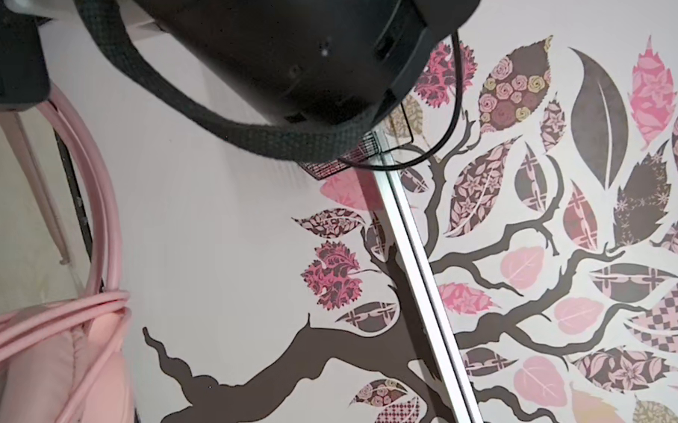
Prompt: From the camera, how far is the spot at pixel [154, 336] (m)? Number only.
Response: 0.696

Prompt: At what distance from the camera does the spot at pixel [172, 213] appear (m)? Number only.
Response: 0.713

Prompt: Find the distance between the spot at pixel [294, 356] and the camera. Report lengths in m. Number only.
Response: 0.672

Prompt: Range to the spot at pixel [369, 8] (m)? Number only.
Response: 0.121

Prompt: For this image, determine the depth of the spot at pixel [568, 314]. Report lengths in m. Number only.
Response: 0.618

Prompt: What's the as-the-crow-flies distance from the spot at pixel [619, 204] to the spot at pixel [294, 356] (m)? Number only.
Response: 0.454

Prompt: Determine the distance from the spot at pixel [568, 314] to the spot at pixel [196, 376]. Report lengths in m. Number only.
Response: 0.501

